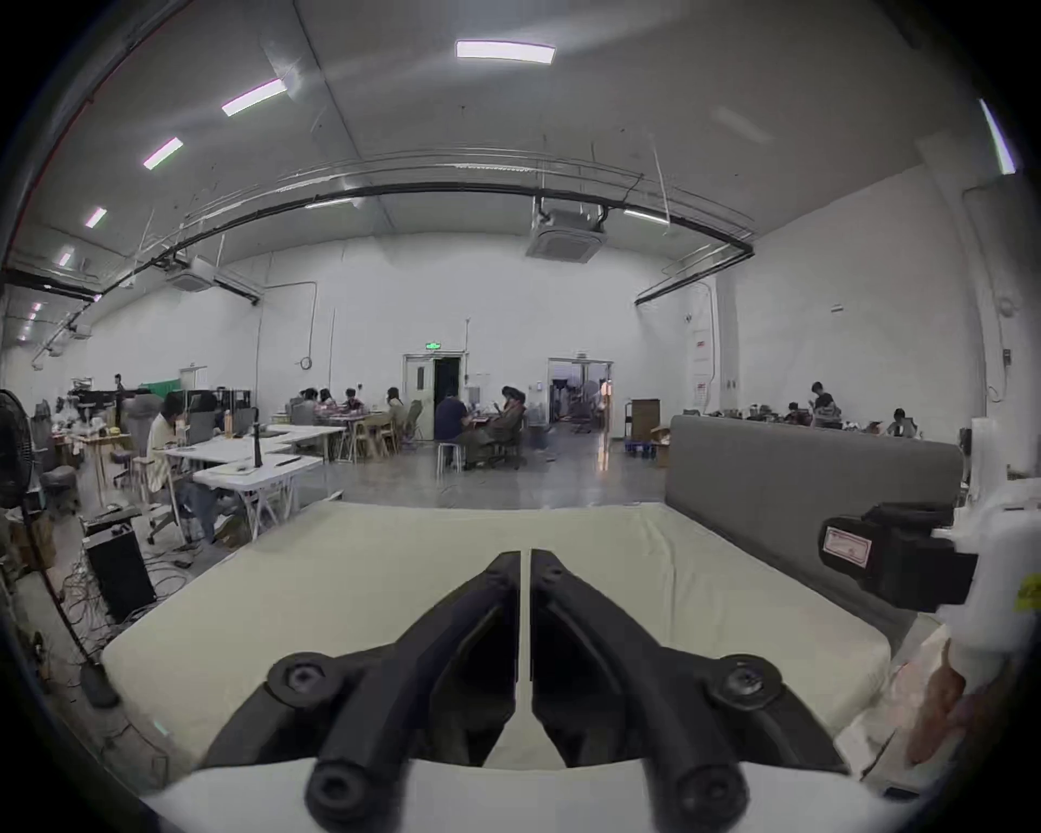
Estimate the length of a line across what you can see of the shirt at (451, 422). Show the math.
True size: about 60.1 cm
Opposite edges: (451, 397), (451, 441)
Apparent size = 441 - 397 = 44 px
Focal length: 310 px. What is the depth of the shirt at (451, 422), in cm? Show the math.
Depth = focal length * true size / apparent size = 310 * 60.1 / 44 = 423.4 cm
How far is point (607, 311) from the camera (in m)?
7.481
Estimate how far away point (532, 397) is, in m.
7.382
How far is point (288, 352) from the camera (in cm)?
647.6
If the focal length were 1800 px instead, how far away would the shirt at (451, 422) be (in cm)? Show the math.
Depth = focal length * true size / apparent size = 1800 * 60.1 / 44 = 2458.6 cm
